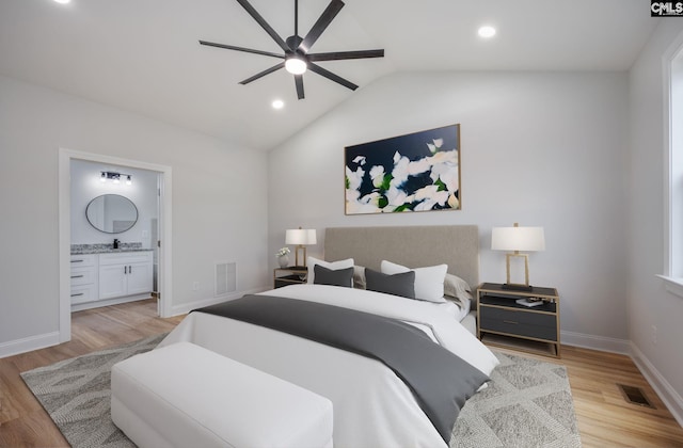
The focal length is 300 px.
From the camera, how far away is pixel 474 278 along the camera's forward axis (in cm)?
340

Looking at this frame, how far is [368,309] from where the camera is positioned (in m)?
2.28

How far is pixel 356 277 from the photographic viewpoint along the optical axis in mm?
3715

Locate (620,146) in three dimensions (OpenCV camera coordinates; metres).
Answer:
(2.58, -0.72, 2.82)

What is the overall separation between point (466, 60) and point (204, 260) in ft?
14.3

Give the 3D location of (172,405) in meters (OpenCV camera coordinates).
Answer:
(-0.76, 0.82, 1.37)

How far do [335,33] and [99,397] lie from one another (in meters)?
3.83

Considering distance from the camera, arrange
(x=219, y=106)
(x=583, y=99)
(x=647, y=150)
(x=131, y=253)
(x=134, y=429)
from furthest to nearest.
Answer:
(x=131, y=253), (x=219, y=106), (x=583, y=99), (x=647, y=150), (x=134, y=429)

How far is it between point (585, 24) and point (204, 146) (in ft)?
15.0

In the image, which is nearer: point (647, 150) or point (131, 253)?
point (647, 150)

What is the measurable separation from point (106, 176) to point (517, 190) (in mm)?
6424

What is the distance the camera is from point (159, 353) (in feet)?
6.02

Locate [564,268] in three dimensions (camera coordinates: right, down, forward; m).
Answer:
(2.24, 0.44, 3.06)

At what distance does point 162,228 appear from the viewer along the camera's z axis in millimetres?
4156

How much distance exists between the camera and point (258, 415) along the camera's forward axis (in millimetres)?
1217

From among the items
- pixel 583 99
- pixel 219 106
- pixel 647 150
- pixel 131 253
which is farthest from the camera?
pixel 131 253

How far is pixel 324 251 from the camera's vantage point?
15.2ft

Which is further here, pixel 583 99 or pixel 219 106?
pixel 219 106

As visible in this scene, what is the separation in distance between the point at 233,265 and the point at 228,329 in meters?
3.00

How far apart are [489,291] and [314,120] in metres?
3.56

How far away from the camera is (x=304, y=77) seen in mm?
3859

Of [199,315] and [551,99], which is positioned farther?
[551,99]

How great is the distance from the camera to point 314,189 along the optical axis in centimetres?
489
